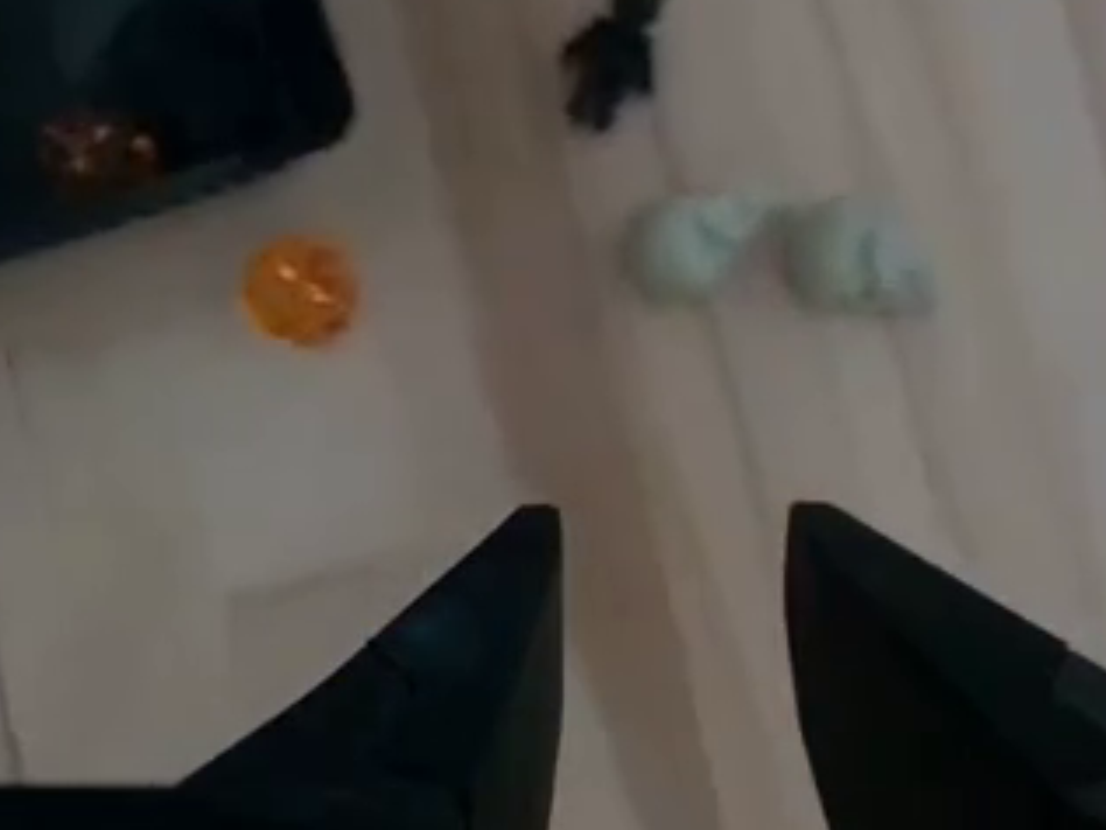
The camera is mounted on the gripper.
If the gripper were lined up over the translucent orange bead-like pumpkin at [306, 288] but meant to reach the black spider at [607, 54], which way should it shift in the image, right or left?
right
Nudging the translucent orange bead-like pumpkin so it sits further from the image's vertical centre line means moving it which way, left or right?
left
